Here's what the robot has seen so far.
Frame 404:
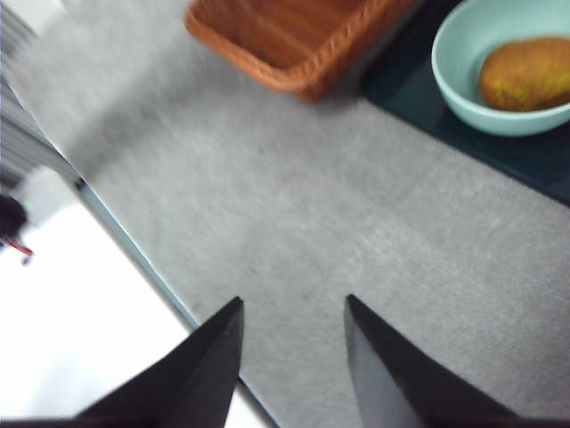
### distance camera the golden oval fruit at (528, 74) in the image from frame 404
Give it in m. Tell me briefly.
0.282 meters.

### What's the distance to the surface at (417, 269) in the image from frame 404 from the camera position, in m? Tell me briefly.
Maybe 0.300 meters.

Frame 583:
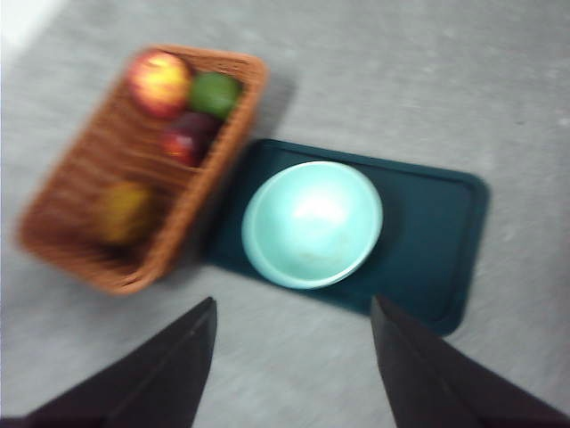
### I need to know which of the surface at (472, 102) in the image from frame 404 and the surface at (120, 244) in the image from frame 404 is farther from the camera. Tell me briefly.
Farther: the surface at (120, 244) in the image from frame 404

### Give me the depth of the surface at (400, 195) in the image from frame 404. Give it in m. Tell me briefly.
I'd estimate 0.328 meters.

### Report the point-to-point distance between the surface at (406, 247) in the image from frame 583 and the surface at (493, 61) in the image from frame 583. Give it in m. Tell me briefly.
Approximately 0.250 meters.

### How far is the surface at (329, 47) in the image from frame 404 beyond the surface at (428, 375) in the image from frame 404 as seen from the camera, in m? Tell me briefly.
Around 0.254 meters, I think.

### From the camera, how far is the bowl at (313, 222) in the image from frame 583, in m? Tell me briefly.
About 0.418 meters.

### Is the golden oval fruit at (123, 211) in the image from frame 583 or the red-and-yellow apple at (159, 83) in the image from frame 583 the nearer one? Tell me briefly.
That's the golden oval fruit.

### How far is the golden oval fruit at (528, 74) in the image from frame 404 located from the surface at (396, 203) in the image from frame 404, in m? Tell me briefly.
Close to 0.128 meters.

